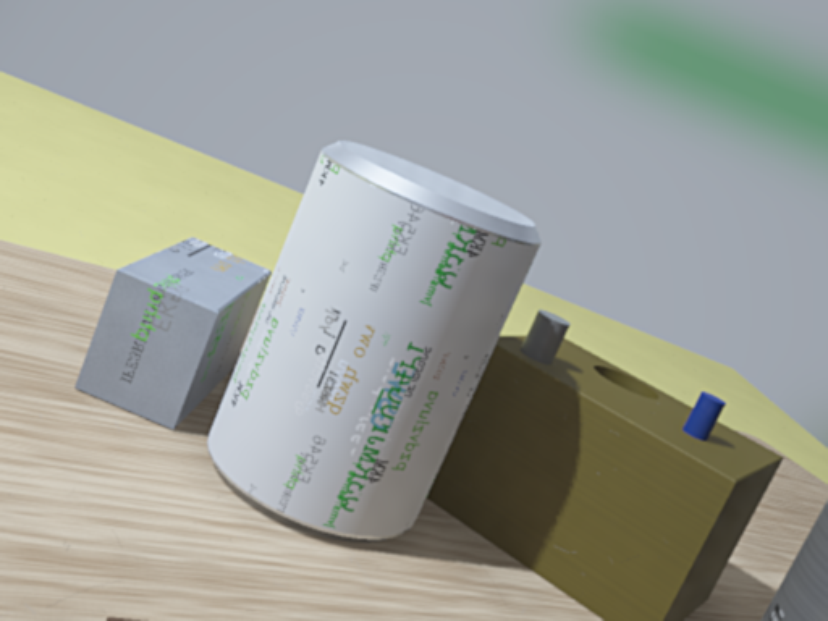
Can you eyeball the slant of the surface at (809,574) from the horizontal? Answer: approximately 90 degrees
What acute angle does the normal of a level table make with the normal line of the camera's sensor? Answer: approximately 78 degrees
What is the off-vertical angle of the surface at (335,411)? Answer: approximately 0 degrees
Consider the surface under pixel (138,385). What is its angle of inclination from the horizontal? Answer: approximately 90 degrees
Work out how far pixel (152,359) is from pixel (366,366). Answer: approximately 8 centimeters
